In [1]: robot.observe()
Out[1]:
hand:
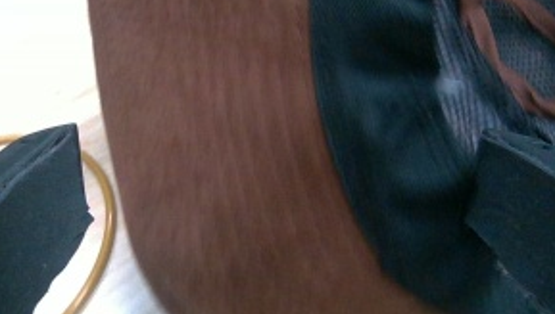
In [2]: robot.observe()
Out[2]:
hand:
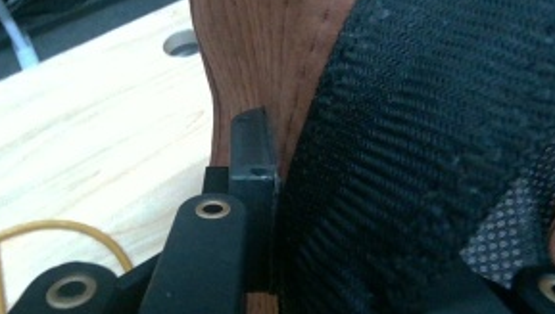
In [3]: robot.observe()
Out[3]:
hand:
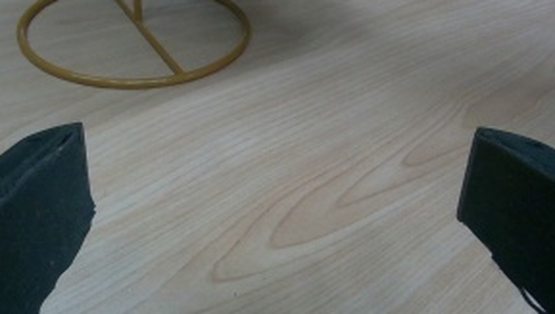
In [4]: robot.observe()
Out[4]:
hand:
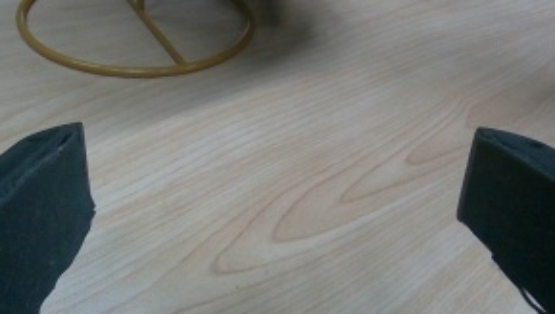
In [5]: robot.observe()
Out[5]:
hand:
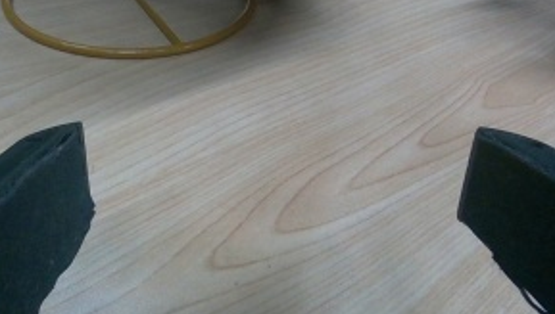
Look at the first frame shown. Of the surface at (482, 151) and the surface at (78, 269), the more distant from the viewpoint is the surface at (78, 269).
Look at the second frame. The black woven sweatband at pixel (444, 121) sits 2.3 in from the camera.
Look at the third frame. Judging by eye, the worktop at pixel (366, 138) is 9.2 in from the camera.
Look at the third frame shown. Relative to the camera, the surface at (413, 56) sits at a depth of 12.3 in.
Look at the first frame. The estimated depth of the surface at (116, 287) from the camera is 8.8 in.
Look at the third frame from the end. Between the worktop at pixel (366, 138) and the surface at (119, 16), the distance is 7.9 in.
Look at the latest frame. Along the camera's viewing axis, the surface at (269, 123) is 7.7 in out.
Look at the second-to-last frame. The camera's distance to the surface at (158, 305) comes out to 5.6 in.
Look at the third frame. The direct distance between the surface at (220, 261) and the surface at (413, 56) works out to 8.8 in.
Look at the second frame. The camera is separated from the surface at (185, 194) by 11.8 in.
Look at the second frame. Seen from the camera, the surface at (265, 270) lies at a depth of 3.5 in.
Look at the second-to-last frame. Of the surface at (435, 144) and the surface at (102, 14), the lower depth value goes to the surface at (435, 144).
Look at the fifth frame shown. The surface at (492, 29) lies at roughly 12.1 in from the camera.
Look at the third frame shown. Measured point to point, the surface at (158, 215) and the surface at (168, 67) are 4.5 in apart.
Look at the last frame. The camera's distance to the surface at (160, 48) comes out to 8.7 in.
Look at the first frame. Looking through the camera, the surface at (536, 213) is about 3.2 in away.
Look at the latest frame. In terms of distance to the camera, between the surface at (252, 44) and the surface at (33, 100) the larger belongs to the surface at (252, 44).
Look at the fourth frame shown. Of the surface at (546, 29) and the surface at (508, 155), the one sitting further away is the surface at (546, 29).
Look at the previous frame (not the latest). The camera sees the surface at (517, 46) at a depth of 13.8 in.
